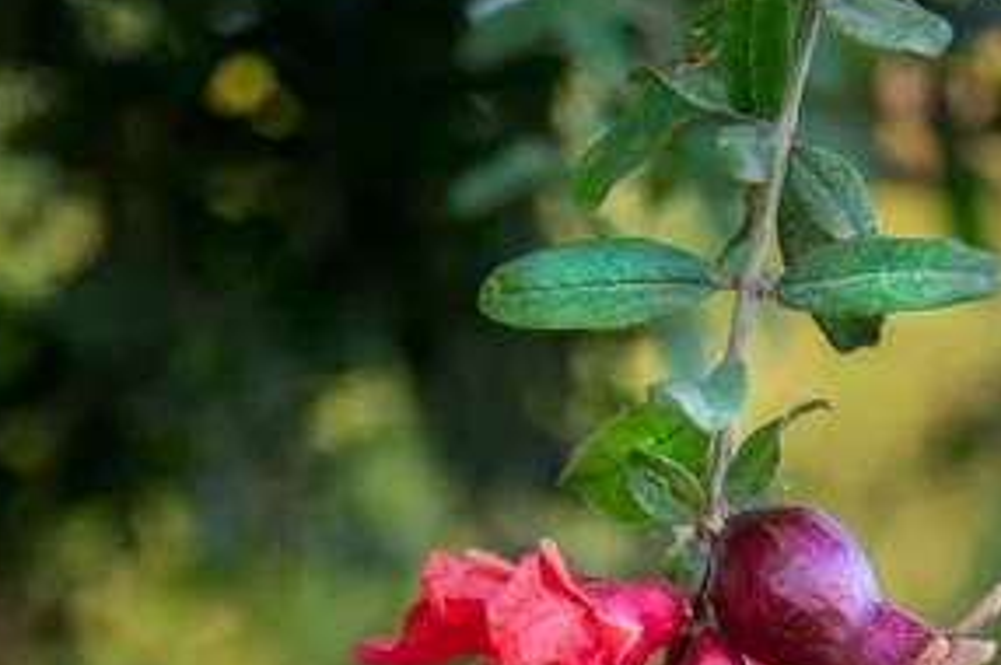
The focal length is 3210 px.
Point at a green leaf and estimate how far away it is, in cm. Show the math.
Location: (593, 285)
Edge pixels: (477, 299), (708, 274)
Size in pixels = √((708 - 477)² + (299 - 274)²) = 232 px
True size ≈ 3.5 cm
Depth = focal length × true size / size in pixels = 3210 × 3.5 / 232 = 48.4 cm
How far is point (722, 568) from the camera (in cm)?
48.4
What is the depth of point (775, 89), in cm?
48.9
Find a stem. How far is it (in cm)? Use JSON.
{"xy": [768, 222], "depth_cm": 48.4}
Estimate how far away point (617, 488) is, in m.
0.478
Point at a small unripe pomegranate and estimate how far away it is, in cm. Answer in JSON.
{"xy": [841, 628], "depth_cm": 47.7}
